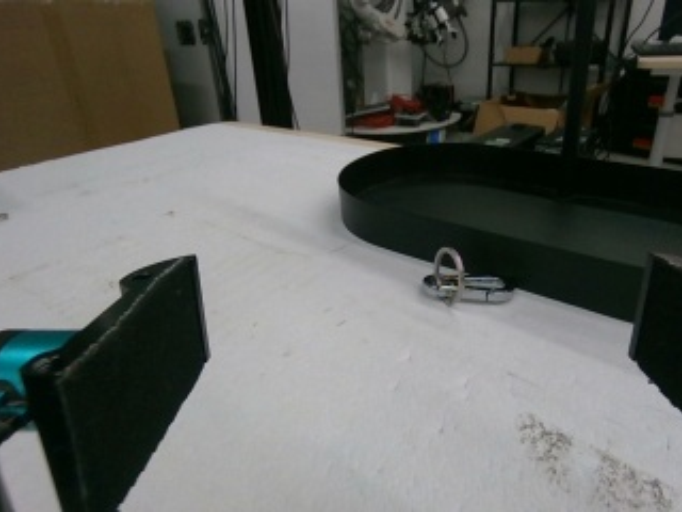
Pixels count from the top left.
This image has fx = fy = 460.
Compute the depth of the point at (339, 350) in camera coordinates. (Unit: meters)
Roughly 0.216 m
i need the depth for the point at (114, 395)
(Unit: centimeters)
Roughly 6.2 cm
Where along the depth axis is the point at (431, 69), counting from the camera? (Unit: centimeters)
Roughly 330.8 cm
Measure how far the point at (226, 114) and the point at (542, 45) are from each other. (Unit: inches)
Roughly 82.3 in
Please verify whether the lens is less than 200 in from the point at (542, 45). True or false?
True
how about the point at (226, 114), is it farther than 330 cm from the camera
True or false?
False
